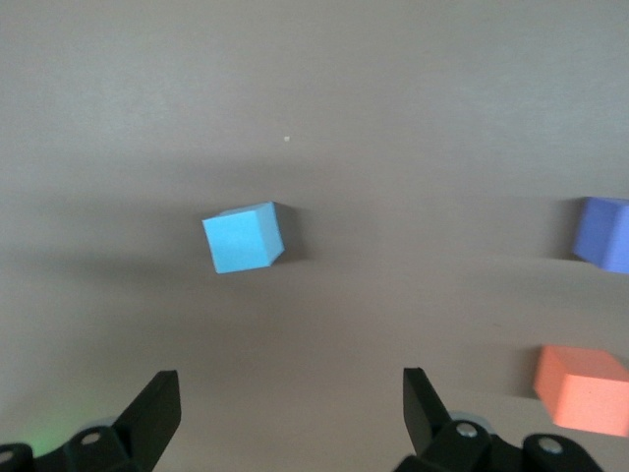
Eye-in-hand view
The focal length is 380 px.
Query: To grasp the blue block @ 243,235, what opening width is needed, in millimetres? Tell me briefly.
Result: Something like 76 mm.
